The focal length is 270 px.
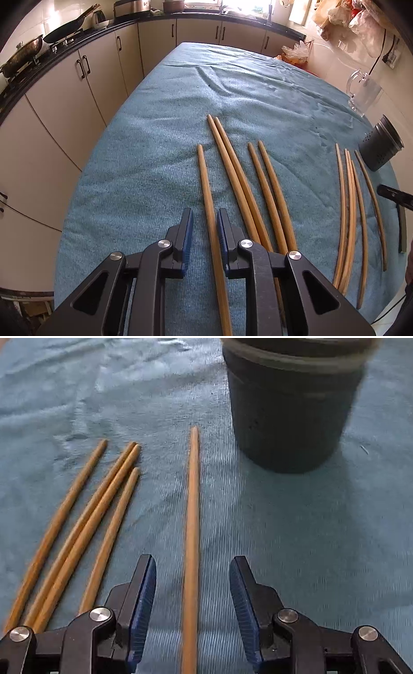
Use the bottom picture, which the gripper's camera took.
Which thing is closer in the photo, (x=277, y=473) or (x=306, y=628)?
(x=306, y=628)

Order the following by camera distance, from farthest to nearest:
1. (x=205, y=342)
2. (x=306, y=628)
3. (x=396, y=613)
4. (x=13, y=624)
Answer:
(x=205, y=342)
(x=13, y=624)
(x=396, y=613)
(x=306, y=628)

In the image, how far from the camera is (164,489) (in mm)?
175

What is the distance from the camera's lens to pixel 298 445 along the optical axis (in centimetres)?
14.0

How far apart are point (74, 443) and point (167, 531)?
11.6cm

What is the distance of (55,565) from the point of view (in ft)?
0.519

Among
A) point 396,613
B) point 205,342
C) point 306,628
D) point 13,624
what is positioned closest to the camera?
point 306,628

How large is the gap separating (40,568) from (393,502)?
9.55 inches

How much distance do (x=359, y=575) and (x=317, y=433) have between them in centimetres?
8.2

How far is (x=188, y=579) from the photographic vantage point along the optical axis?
0.148 meters

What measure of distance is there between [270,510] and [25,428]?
0.246m

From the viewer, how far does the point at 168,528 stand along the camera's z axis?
16.4cm

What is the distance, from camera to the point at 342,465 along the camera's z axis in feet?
0.537

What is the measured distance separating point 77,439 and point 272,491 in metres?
0.160

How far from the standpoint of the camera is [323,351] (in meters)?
0.082

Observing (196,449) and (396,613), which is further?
(196,449)

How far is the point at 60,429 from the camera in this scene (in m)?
0.215

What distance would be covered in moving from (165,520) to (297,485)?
0.085 meters

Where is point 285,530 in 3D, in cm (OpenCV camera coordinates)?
(4.6, 1.5, 15.3)

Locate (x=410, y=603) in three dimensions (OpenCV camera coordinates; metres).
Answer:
(0.122, 0.059, 0.122)

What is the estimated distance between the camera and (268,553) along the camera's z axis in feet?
0.491

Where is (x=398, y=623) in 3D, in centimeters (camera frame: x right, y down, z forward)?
(11.2, 6.9, 11.9)

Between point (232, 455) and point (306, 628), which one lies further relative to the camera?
point (232, 455)
